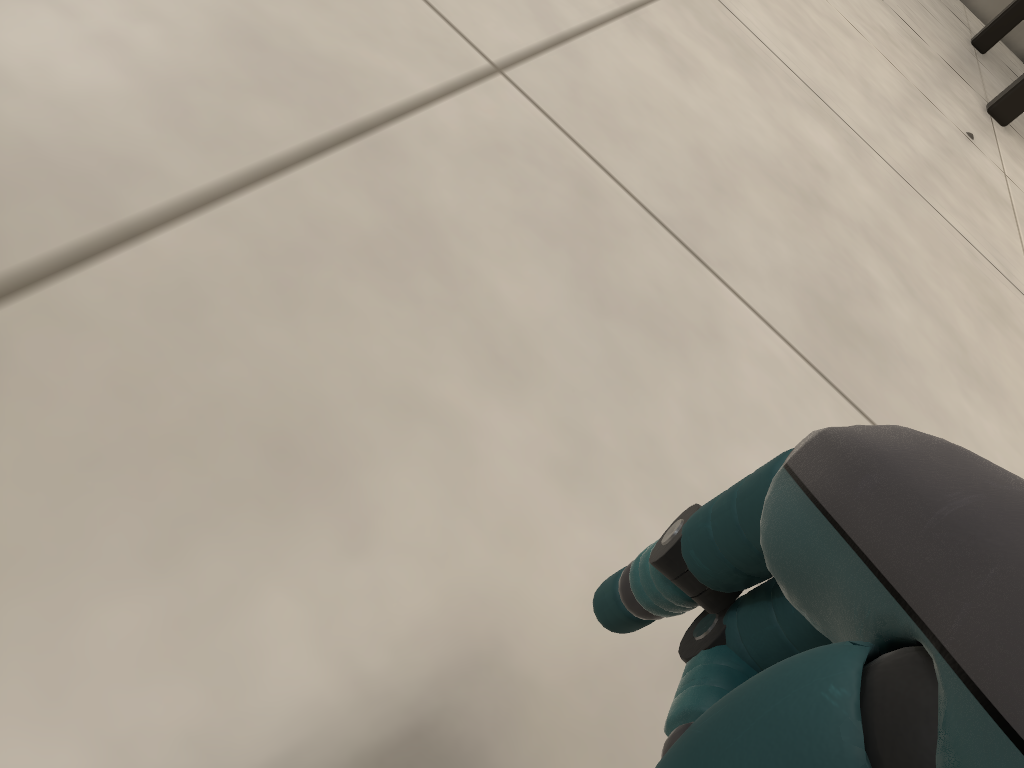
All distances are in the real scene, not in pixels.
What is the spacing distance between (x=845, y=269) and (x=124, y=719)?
0.553 m

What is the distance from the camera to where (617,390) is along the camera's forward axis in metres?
0.345

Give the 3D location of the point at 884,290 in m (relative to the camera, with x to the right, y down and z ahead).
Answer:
(0.281, -0.071, 0.617)

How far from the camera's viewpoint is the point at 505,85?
450mm

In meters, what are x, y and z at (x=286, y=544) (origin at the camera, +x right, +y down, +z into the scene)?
(-0.060, 0.043, 0.218)

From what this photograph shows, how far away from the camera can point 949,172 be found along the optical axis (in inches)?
40.03

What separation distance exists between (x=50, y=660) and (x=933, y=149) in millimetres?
1136

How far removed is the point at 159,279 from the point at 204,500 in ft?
0.242

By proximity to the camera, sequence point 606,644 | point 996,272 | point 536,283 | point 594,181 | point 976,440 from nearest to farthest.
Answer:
point 606,644 < point 536,283 < point 594,181 < point 976,440 < point 996,272

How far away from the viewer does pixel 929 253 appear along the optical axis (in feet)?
2.455

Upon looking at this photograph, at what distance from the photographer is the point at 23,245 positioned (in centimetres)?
22.5

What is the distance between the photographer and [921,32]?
169.2 cm

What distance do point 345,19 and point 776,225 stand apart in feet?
1.054

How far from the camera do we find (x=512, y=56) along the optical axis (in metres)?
0.477

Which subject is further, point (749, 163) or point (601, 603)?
point (749, 163)

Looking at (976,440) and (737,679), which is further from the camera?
(976,440)

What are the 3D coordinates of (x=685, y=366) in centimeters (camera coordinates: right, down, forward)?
(8.2, -0.8, 38.8)

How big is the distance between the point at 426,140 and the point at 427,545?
0.205 m

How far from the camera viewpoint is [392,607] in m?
0.225

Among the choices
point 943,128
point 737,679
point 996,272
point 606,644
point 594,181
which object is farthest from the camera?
point 943,128

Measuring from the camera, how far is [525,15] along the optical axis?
0.525 metres

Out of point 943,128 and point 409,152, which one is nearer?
point 409,152

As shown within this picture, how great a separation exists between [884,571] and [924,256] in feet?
2.425
